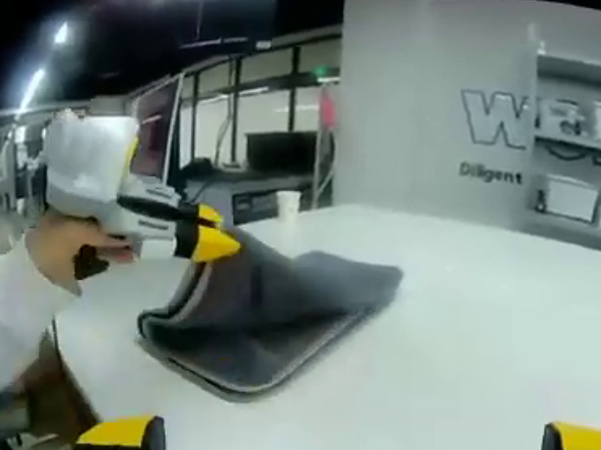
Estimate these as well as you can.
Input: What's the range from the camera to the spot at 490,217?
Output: 2.50 m
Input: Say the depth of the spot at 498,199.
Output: 2.45 m
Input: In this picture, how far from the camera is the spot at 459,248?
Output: 0.78 m
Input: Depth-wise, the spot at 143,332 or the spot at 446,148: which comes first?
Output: the spot at 143,332
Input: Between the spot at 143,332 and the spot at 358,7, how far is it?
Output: 3.31 m
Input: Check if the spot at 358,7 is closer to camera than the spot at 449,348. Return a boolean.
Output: false
